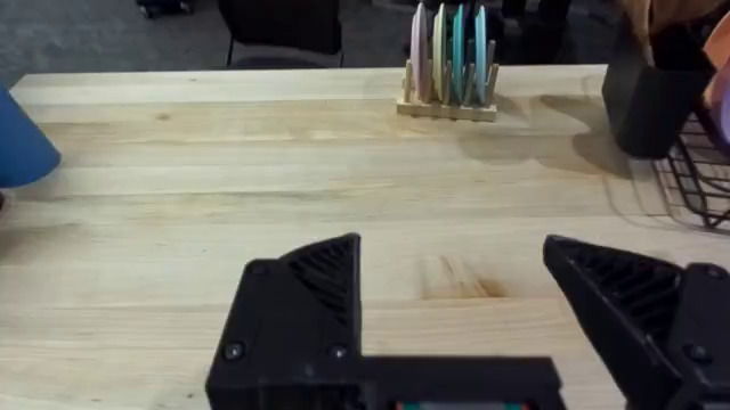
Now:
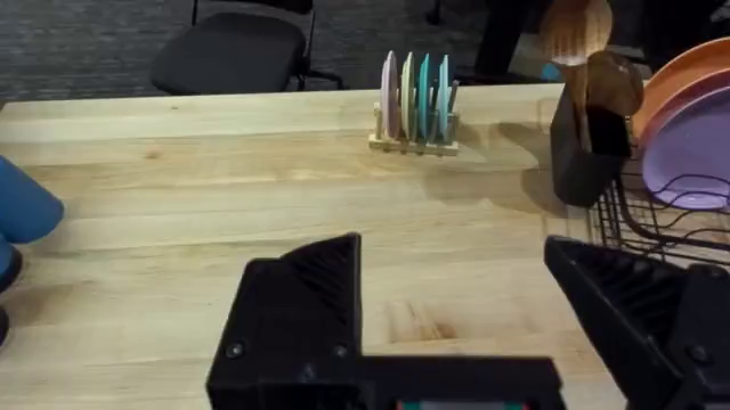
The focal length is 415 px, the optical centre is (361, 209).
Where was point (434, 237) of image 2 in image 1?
[472, 193]
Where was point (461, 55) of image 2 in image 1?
hidden
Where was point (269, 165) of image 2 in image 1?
[287, 126]
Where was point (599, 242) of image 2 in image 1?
[678, 202]
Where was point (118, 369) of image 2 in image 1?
[85, 314]
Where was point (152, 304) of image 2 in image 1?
[138, 249]
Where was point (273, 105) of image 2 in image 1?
[295, 78]
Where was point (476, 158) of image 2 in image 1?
[518, 124]
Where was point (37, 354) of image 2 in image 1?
out of view
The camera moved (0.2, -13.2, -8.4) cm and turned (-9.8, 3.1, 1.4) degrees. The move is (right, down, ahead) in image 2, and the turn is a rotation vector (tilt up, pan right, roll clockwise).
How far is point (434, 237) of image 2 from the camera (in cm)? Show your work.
Same point in image 1: (472, 193)
Lens distortion: small
Corrected for the turn = (472, 193) rotated by (9.8, -3.1, -1.4) degrees = (449, 119)
Parallax in y = 119 - 237 = -118 px
Pixels from centre = 119 - 209 = -90 px
Depth = (focal length × move down - pixels from centre × move ahead) / parallax = (415 × (-13.2) - (-90) × (-8.4)) / (-118) = (-5478 - 756) / (-118) = -6234 / (-118) = 52.8 cm
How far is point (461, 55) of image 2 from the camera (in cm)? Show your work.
Same point in image 1: hidden, so can't triangulate
Estimated depth ≈ 222.4 cm
